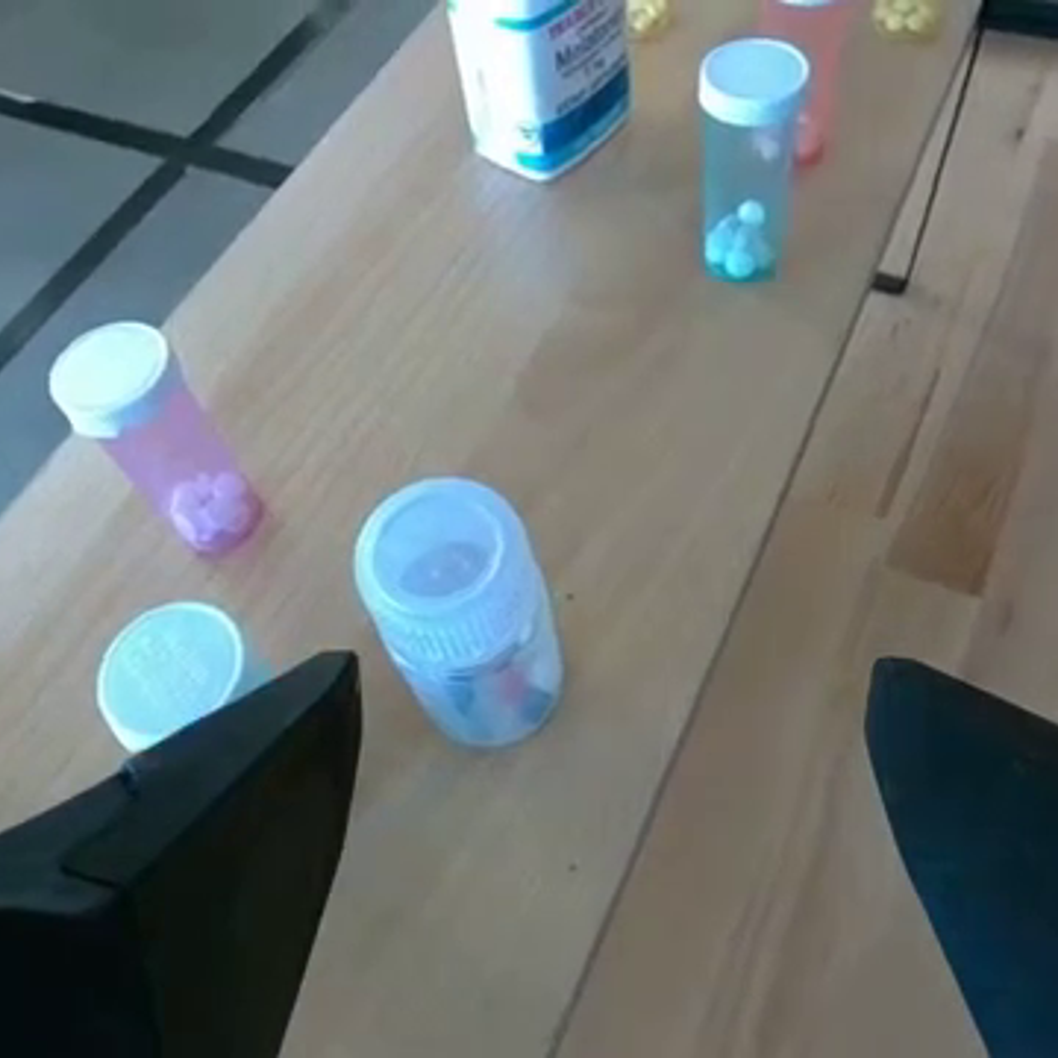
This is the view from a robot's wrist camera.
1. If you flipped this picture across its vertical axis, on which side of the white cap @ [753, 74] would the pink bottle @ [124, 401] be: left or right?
right
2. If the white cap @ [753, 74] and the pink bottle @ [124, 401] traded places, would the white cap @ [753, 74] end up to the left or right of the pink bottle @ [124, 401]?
left
